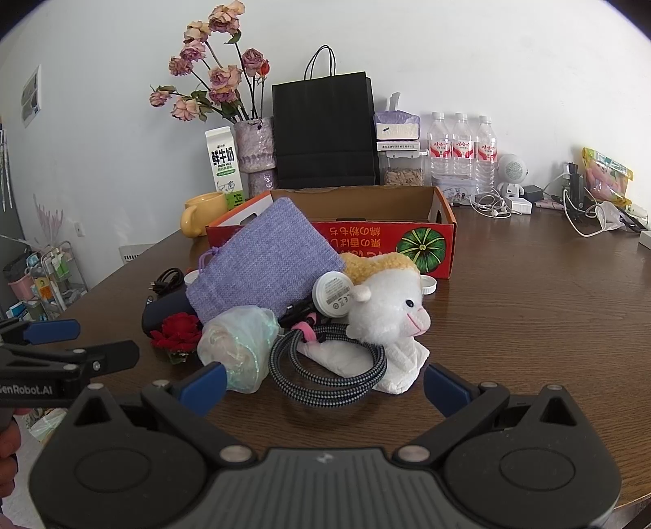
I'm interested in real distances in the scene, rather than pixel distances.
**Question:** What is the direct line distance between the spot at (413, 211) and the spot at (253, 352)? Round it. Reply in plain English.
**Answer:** Around 43 cm.

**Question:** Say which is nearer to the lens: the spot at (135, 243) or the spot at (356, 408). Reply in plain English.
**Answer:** The spot at (356, 408), I think.

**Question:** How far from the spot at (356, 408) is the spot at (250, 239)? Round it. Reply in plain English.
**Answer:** Around 18 cm.

